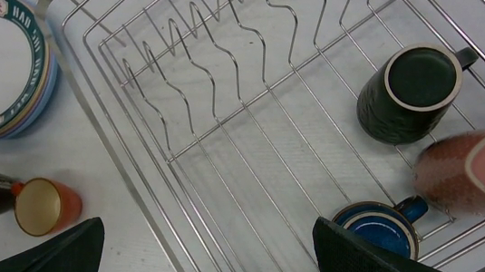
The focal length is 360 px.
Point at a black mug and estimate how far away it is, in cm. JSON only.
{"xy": [410, 94], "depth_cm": 24.4}
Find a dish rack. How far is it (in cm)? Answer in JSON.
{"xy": [218, 64], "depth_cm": 39.9}
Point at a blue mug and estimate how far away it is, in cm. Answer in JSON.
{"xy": [381, 224], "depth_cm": 24.4}
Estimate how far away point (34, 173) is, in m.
0.46
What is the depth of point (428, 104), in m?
0.24
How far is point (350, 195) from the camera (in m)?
0.35
